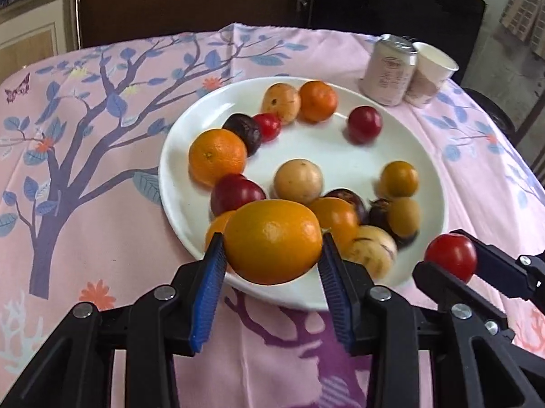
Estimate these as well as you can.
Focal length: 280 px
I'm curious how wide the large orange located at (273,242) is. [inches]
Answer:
1.5 inches.
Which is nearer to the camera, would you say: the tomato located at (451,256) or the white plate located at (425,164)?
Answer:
The tomato.
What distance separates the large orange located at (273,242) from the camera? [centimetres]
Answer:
10.1 centimetres.
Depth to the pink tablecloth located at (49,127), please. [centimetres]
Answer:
26.2 centimetres.
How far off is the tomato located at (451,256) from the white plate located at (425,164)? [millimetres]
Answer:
172 millimetres.
